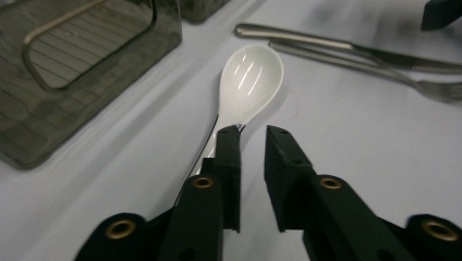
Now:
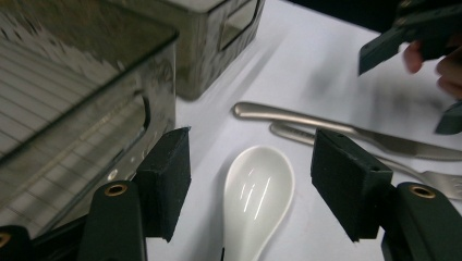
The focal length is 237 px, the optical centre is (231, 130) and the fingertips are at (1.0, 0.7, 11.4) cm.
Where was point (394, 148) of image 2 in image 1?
[393, 62]
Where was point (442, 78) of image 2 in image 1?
out of view
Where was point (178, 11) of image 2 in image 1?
out of view
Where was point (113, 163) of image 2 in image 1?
[122, 48]
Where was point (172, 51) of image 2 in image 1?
out of view
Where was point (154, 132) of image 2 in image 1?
[161, 34]
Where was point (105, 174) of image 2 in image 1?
[115, 53]
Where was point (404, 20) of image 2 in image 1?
out of view
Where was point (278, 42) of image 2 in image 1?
out of view
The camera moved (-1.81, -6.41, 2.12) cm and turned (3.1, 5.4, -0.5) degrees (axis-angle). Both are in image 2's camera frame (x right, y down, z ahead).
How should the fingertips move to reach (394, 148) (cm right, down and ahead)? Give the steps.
In image 1: (393, 62)
Lens distortion: small
Without the rotation = (393, 62) rotated by (-3.1, -5.4, 0.5) degrees = (361, 80)
Shift in y = 80 - 148 = -68 px
Pixels from centre = 80 - 130 = -50 px
Depth = (focal length * move down - pixels from centre * move ahead) / shift = (237 * (-6.41) - (-50) * 2.12) / (-68) = (-1519.17 - (-106)) / (-68) = -1413.17 / (-68) = 20.8 cm
Right of the camera: about 14.5 cm
Down from the camera: about 1.6 cm
From the fingertips = (right, down, depth) - fingertips = (14.5, 1.6, 20.8) - (1.0, 0.7, 11.4) = (13.5, 0.9, 9.4) cm
Would the fingertips close on that exact spot? no
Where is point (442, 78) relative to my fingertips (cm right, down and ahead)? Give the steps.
In image 1: out of view, so can't triangulate
Estimated depth: about 22.0 cm
Right of the camera: about 19.8 cm
Down from the camera: about -4.9 cm
From the fingertips = (right, down, depth) - fingertips = (19.8, -4.9, 22.0) - (1.0, 0.7, 11.4) = (18.8, -5.6, 10.6) cm
Would the fingertips close on that exact spot? no
